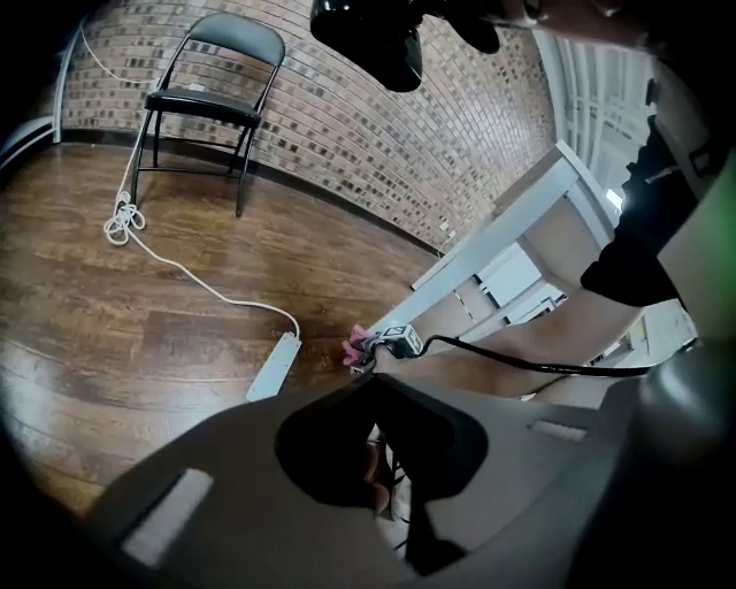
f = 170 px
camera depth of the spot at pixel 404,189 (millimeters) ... 1285
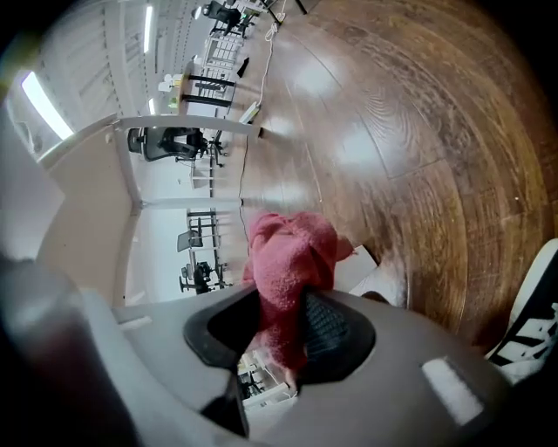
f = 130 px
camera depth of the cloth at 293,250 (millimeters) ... 95
